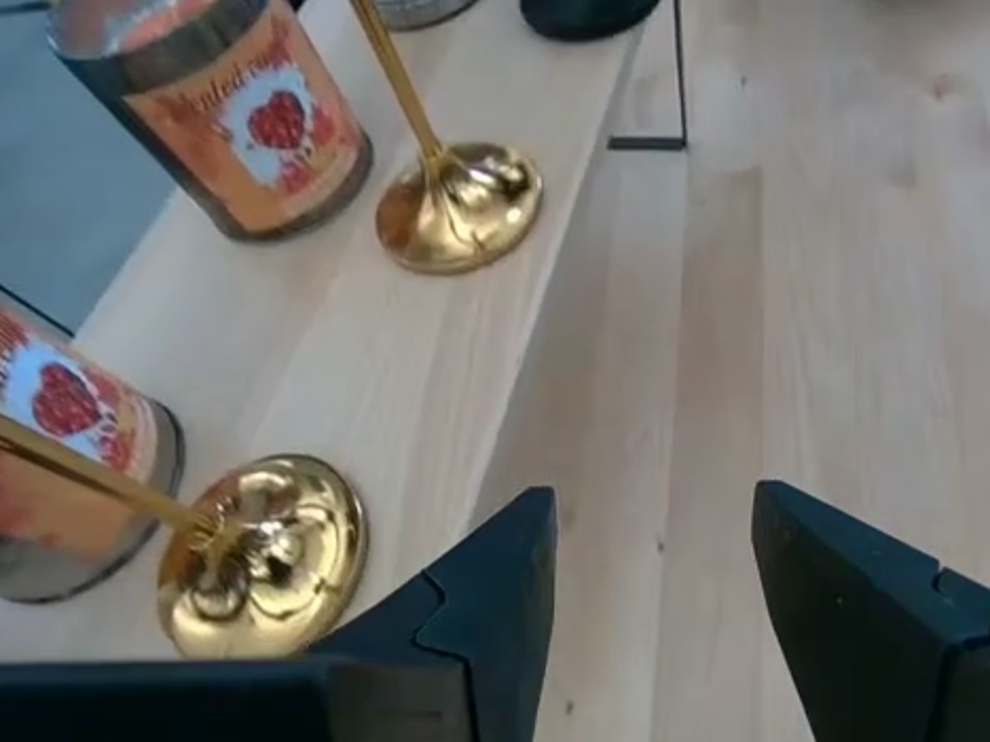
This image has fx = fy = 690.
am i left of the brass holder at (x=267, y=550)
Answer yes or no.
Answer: no
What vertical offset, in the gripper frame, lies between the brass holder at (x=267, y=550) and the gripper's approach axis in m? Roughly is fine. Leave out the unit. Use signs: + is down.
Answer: 0.05
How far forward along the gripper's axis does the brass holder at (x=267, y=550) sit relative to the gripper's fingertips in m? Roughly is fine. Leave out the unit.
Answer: 0.07
